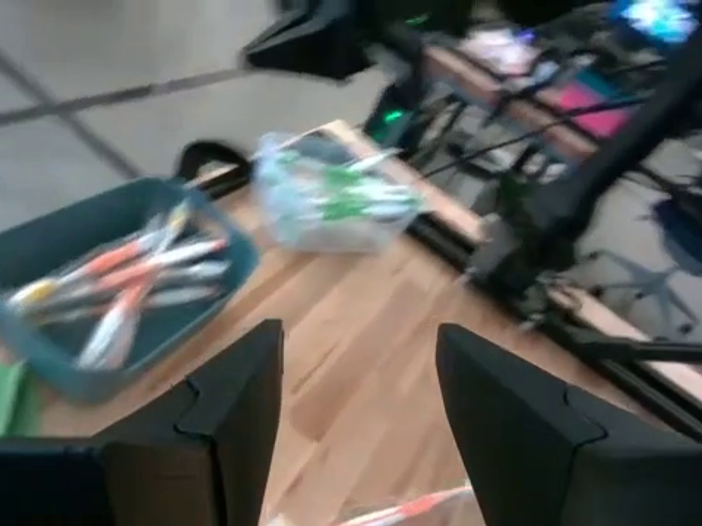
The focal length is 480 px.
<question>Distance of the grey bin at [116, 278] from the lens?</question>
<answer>Depth: 38.0 cm.</answer>
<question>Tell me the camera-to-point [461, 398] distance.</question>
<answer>I'd estimate 9.0 cm.</answer>
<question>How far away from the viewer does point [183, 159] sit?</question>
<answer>Somewhere near 59.2 cm.</answer>
